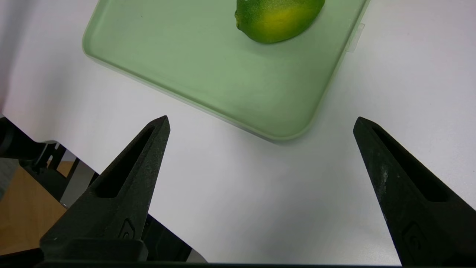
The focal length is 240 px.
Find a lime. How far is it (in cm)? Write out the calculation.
Location: (279, 18)
Endpoints: (236, 22), (312, 22)
Size in the image = 312 - 236 = 76 px
True size ≈ 7.2 cm
Distance = focal length · true size / size in the image = 240 · 7.2 / 76 = 22.7 cm
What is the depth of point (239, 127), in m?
0.27
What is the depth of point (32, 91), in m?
0.43
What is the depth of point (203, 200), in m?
0.27
